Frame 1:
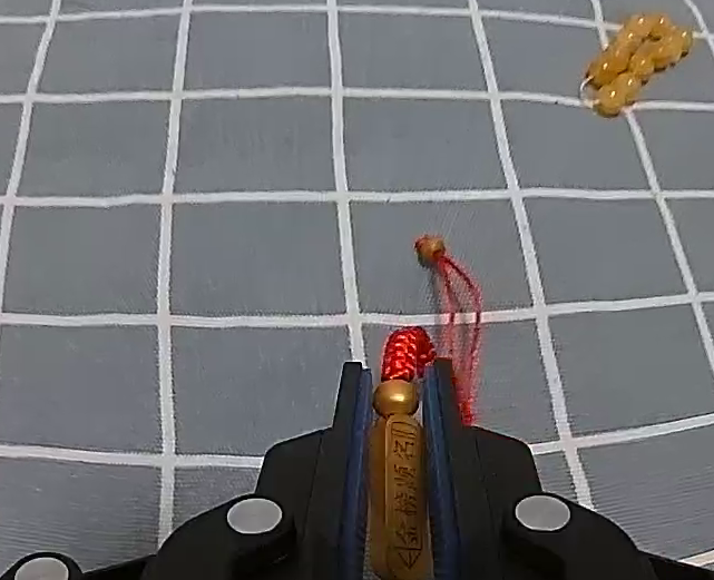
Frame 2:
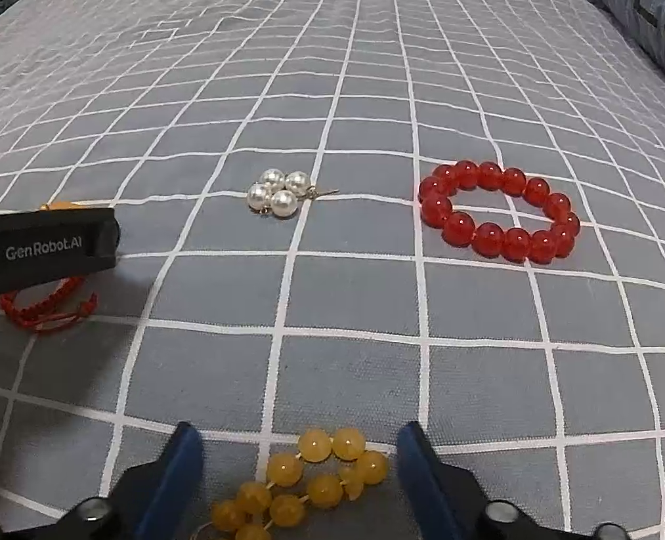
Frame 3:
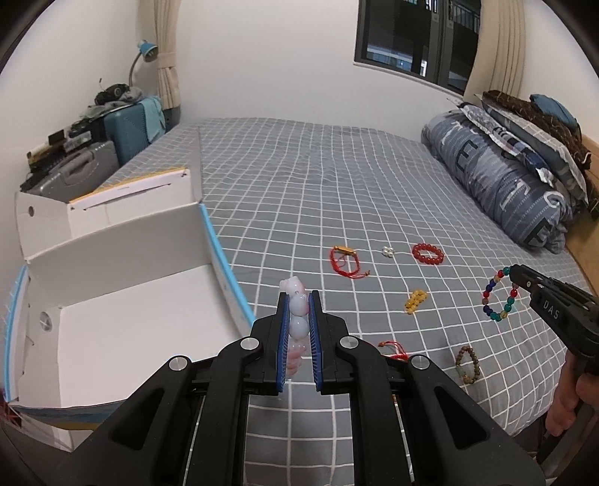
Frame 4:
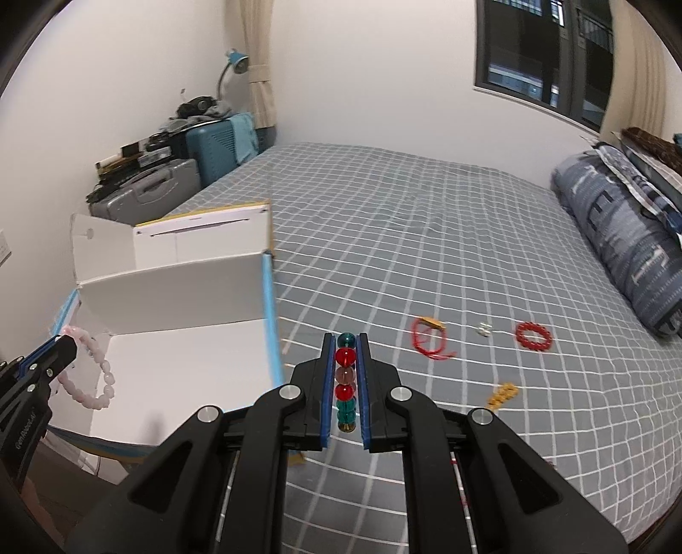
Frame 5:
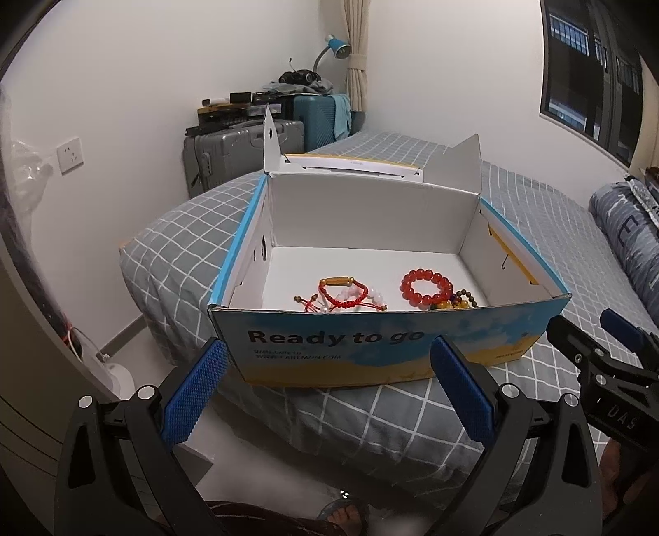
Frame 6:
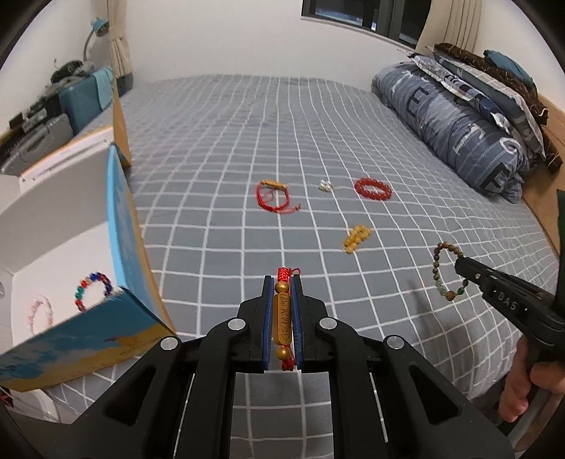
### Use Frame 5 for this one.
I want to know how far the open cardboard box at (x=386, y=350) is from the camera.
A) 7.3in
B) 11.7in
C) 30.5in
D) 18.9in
A

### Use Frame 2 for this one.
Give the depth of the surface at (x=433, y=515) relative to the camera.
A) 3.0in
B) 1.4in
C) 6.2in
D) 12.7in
A

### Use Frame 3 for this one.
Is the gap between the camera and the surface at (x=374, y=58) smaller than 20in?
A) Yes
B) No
B

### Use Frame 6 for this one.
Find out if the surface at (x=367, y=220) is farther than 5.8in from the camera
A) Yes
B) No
A

